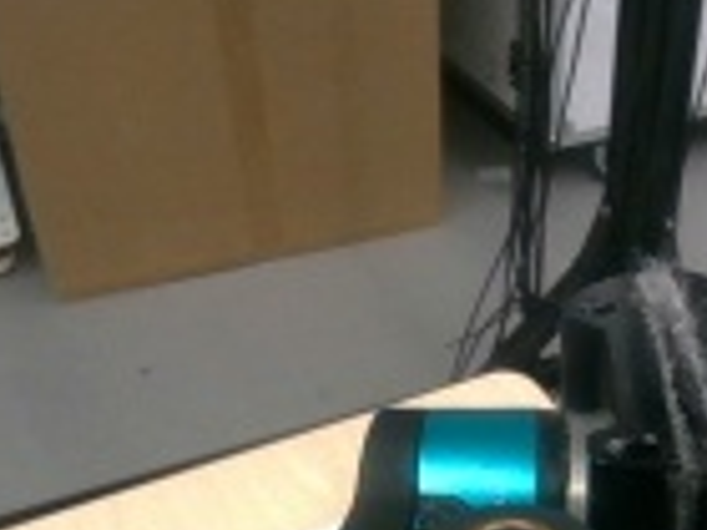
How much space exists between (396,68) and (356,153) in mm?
173

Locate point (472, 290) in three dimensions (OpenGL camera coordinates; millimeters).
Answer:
(218, -46, -1963)

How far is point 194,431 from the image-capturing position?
1.686 m

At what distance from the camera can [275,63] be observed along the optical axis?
1904 millimetres

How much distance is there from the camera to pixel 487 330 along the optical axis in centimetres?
182.2

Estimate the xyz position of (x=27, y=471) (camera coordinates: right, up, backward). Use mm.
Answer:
(-449, -295, -1635)

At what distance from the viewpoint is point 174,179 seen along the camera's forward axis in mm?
1958

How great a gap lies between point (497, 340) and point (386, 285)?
0.368 meters

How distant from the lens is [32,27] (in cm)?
177.4

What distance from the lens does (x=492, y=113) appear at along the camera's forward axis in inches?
95.50

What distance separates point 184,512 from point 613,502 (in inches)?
24.95

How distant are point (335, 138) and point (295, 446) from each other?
1.325 meters

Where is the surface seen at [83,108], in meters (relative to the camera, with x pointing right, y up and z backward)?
(-0.416, 0.246, -1.860)

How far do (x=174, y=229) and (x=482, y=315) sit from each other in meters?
0.567

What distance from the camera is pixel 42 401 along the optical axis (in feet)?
5.818

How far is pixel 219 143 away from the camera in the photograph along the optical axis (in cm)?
195.0

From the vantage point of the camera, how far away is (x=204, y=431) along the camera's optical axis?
1.684 meters
